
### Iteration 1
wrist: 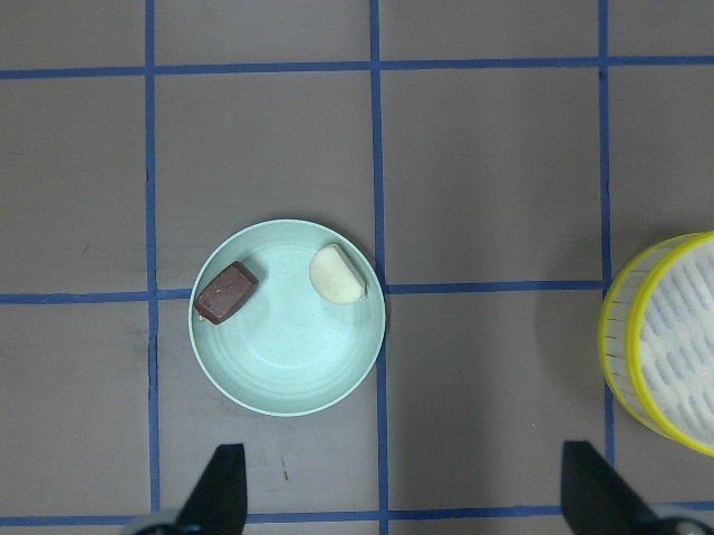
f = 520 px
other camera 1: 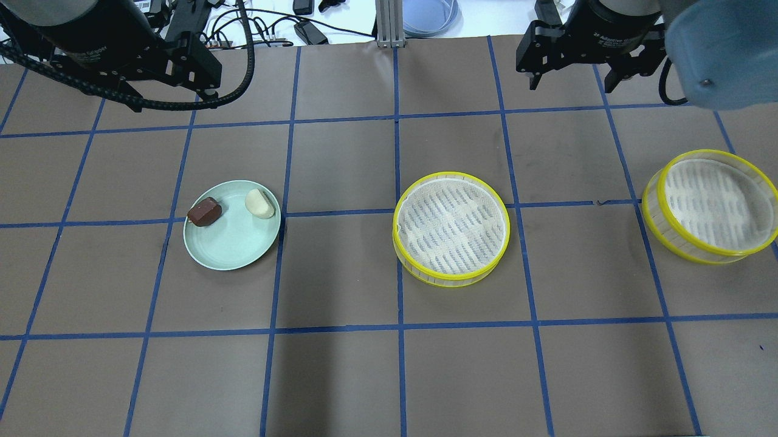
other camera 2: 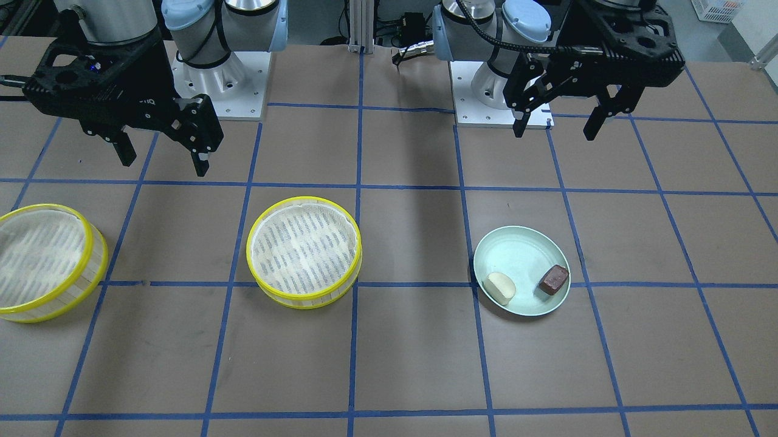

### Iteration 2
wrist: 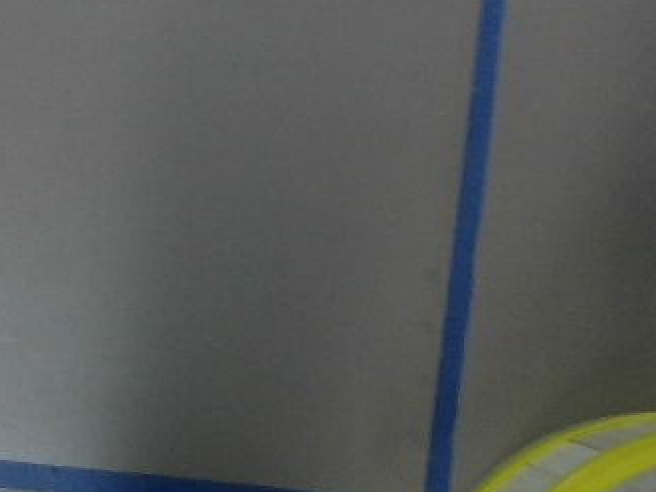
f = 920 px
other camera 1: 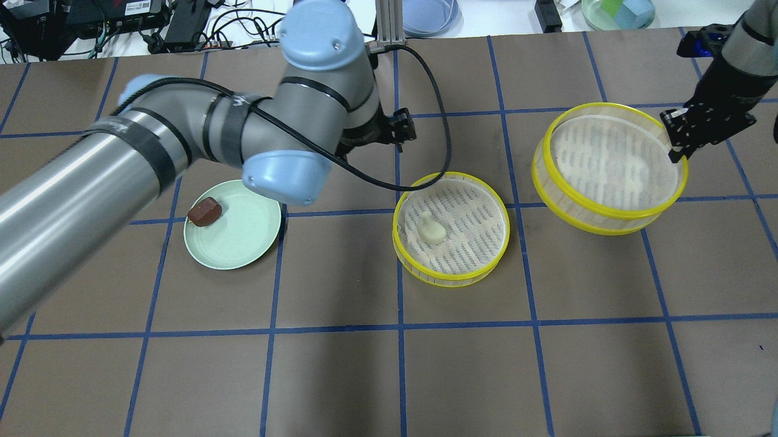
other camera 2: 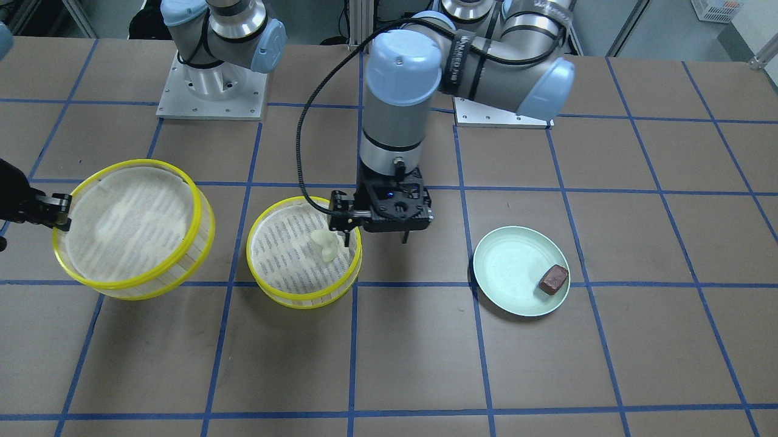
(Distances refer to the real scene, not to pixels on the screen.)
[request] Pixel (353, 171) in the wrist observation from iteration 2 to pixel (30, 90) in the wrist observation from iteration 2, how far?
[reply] 12.4 centimeters
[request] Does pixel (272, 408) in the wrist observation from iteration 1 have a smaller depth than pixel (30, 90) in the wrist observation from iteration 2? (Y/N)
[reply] N
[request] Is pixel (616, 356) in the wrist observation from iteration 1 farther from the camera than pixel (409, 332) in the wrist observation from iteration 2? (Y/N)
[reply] Y
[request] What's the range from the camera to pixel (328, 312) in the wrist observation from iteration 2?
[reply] 34.9 centimeters
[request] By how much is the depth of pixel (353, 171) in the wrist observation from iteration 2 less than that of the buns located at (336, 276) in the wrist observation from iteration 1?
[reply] 15.5 centimeters
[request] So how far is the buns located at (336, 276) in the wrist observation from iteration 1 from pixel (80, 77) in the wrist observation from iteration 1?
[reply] 35.4 centimeters
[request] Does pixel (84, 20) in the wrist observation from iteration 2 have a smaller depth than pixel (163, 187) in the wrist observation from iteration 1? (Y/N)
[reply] Y
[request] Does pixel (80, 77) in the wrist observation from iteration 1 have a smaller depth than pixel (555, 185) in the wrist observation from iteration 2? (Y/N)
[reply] N
